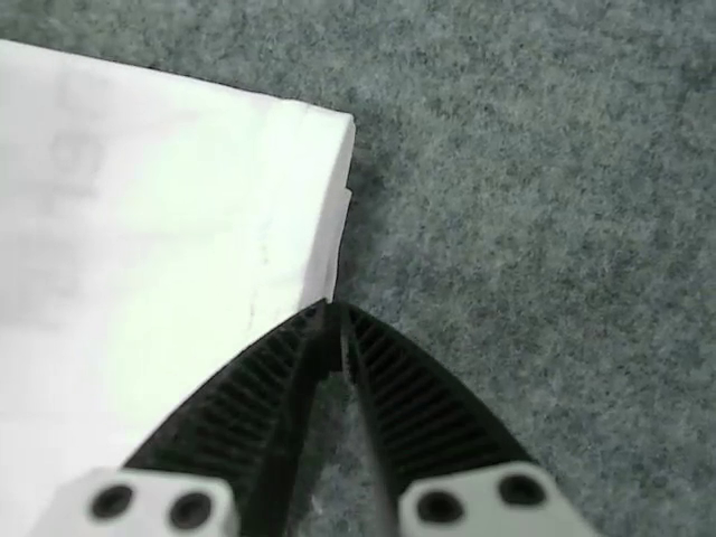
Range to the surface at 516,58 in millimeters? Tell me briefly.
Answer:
Estimated at 151 millimetres.
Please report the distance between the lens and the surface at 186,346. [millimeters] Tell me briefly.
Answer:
140 millimetres.
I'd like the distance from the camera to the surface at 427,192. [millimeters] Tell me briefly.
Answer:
Depth: 153 millimetres.
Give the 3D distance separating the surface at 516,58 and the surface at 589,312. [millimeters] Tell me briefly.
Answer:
I'd say 80 millimetres.
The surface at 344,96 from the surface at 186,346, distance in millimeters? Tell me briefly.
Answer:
approx 84 millimetres
